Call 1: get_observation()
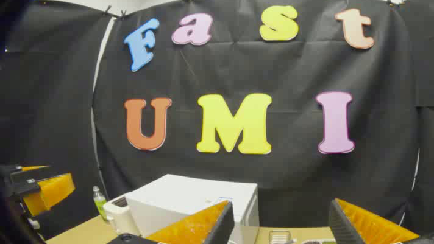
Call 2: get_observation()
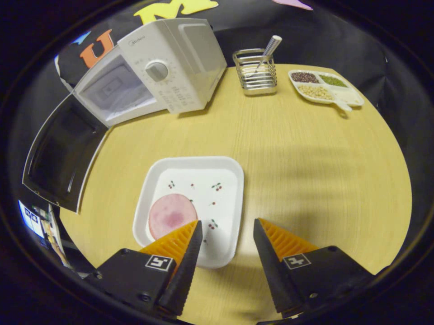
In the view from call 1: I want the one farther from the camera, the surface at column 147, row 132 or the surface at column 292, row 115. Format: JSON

{"estimate": "surface at column 147, row 132"}

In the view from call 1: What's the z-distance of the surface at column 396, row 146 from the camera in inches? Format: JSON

{"estimate_in": 23.2}

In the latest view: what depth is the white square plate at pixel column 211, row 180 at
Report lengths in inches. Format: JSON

{"estimate_in": 7.4}

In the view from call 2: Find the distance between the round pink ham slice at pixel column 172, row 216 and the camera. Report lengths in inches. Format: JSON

{"estimate_in": 7.0}

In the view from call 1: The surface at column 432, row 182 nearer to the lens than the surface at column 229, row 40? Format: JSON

{"estimate": true}

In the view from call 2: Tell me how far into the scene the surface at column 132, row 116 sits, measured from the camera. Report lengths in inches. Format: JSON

{"estimate_in": 13.9}

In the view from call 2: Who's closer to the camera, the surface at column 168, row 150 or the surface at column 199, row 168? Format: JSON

{"estimate": "surface at column 199, row 168"}

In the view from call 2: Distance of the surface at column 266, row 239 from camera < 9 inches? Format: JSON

{"estimate": true}

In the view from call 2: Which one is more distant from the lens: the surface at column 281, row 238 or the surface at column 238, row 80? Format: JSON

{"estimate": "surface at column 238, row 80"}

